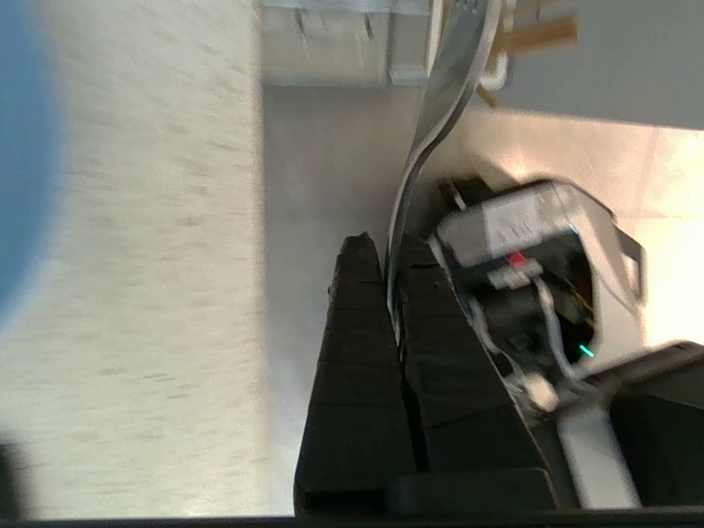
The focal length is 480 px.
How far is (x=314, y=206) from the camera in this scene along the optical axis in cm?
100.3

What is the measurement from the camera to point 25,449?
19.8 centimetres

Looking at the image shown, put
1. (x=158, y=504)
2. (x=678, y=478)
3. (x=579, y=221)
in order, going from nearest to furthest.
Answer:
(x=158, y=504)
(x=678, y=478)
(x=579, y=221)

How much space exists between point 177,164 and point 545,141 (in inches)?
40.65

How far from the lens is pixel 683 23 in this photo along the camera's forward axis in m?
0.40

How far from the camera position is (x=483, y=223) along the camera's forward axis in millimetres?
867

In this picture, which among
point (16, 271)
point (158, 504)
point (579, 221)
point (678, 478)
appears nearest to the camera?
point (16, 271)

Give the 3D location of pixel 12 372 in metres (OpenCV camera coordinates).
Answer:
(-0.137, 0.044, 0.187)

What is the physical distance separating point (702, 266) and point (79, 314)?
4.696ft

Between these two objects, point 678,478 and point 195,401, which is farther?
point 678,478

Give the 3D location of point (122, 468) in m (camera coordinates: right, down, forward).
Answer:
(-0.103, 0.092, 0.209)

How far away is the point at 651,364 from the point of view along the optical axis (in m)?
0.55

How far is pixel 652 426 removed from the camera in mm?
498

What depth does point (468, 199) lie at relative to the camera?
92.6 centimetres

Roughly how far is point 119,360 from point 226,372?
0.04 metres

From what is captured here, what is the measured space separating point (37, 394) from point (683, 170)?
1349mm

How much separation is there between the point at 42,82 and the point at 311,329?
3.312ft

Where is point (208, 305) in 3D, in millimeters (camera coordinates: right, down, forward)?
(-59, 17, 193)

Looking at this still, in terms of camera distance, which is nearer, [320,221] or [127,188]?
[127,188]

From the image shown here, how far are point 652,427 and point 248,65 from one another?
536 millimetres

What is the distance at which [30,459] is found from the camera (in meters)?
0.20

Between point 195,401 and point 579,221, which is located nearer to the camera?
point 195,401

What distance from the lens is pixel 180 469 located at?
0.21 m
